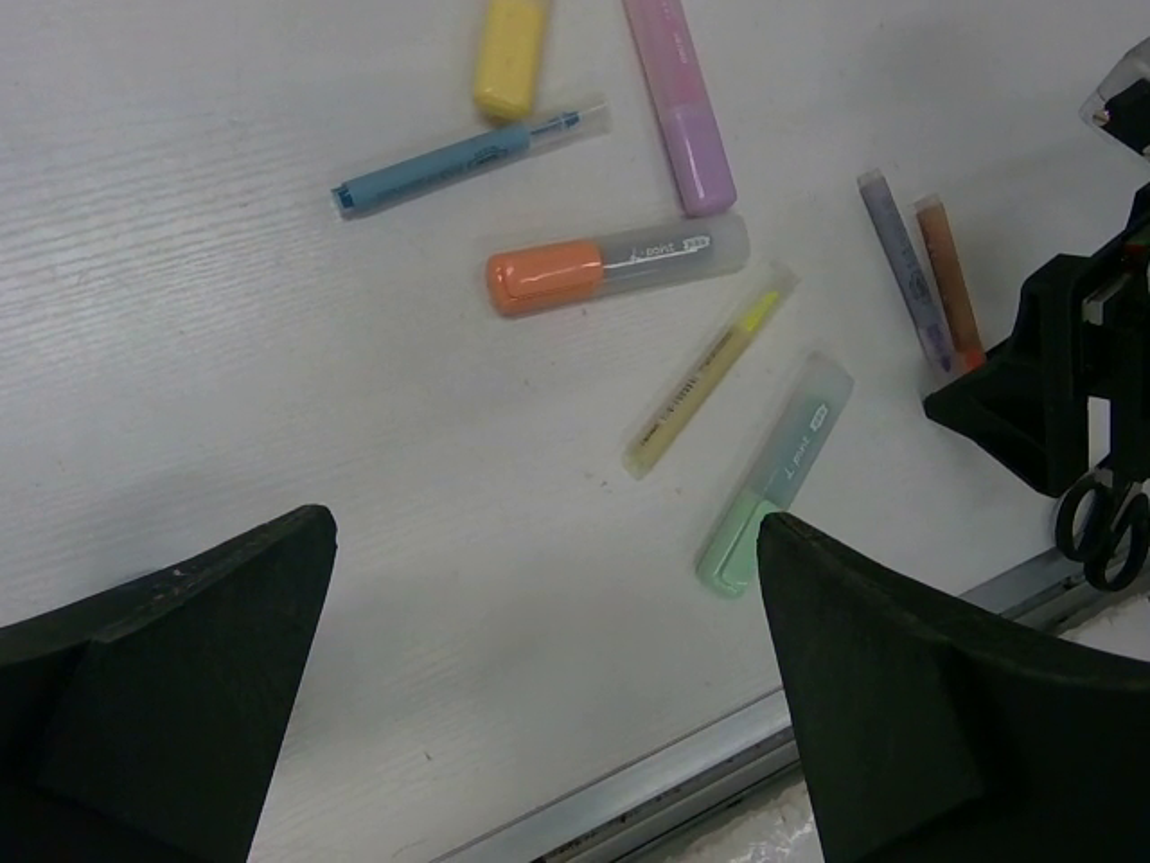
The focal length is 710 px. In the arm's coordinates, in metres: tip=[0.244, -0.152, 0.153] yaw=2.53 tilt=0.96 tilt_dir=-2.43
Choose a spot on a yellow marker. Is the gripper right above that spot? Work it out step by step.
Yellow marker: pixel (649, 448)
Spot straight below the gripper: (440, 494)
Error right in the picture ≈ 0.087 m
Error up in the picture ≈ 0.018 m
Picture right, in the arm's axes = (cos(yaw), sin(yaw)) = (cos(2.53), sin(2.53)) = (-0.819, 0.574)
Picture up, in the arm's axes = (-sin(yaw), cos(yaw)) = (-0.574, -0.819)
Move = error right * picture right + error up * picture up = 0.087 * (-0.819, 0.574) + 0.018 * (-0.574, -0.819) = (-0.082, 0.035) m
New position = tip + move = (0.244, -0.152) + (-0.082, 0.035) = (0.162, -0.117) m
Length of the move = sqrt((-0.082)^2 + 0.035^2) = 0.089 m
Lined up (within 0.02 m)? 0.089 >= 0.02, so no
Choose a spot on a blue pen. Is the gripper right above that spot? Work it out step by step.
Blue pen: pixel (421, 175)
Spot straight below the gripper: (440, 494)
Error right in the picture ≈ -0.011 m
Error up in the picture ≈ 0.122 m
Picture right, in the arm's axes = (cos(yaw), sin(yaw)) = (cos(2.53), sin(2.53)) = (-0.819, 0.574)
Picture up, in the arm's axes = (-sin(yaw), cos(yaw)) = (-0.574, -0.819)
Move = error right * picture right + error up * picture up = -0.011 * (-0.819, 0.574) + 0.122 * (-0.574, -0.819) = (-0.061, -0.106) m
New position = tip + move = (0.244, -0.152) + (-0.061, -0.106) = (0.183, -0.258) m
Length of the move = sqrt((-0.061)^2 + (-0.106)^2) = 0.122 m
Lined up (within 0.02 m)? 0.122 >= 0.02, so no
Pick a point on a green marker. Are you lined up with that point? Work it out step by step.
Green marker: pixel (728, 565)
Spot straight below the gripper: (440, 494)
Error right in the picture ≈ 0.124 m
Error up in the picture ≈ -0.032 m
Picture right, in the arm's axes = (cos(yaw), sin(yaw)) = (cos(2.53), sin(2.53)) = (-0.819, 0.574)
Picture up, in the arm's axes = (-sin(yaw), cos(yaw)) = (-0.574, -0.819)
Move = error right * picture right + error up * picture up = 0.124 * (-0.819, 0.574) + (-0.032) * (-0.574, -0.819) = (-0.083, 0.097) m
New position = tip + move = (0.244, -0.152) + (-0.083, 0.097) = (0.161, -0.055) m
Length of the move = sqrt((-0.083)^2 + 0.097^2) = 0.128 m
Lined up (within 0.02 m)? 0.128 >= 0.02, so no
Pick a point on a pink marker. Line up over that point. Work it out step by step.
Pink marker: pixel (660, 31)
Spot straight below the gripper: (440, 494)
Error right in the picture ≈ 0.086 m
Error up in the picture ≈ 0.194 m
Picture right, in the arm's axes = (cos(yaw), sin(yaw)) = (cos(2.53), sin(2.53)) = (-0.819, 0.574)
Picture up, in the arm's axes = (-sin(yaw), cos(yaw)) = (-0.574, -0.819)
Move = error right * picture right + error up * picture up = 0.086 * (-0.819, 0.574) + 0.194 * (-0.574, -0.819) = (-0.182, -0.110) m
New position = tip + move = (0.244, -0.152) + (-0.182, -0.110) = (0.062, -0.262) m
Length of the move = sqrt((-0.182)^2 + (-0.110)^2) = 0.213 m
Lined up already (within 0.02 m)? 0.213 >= 0.02, so no
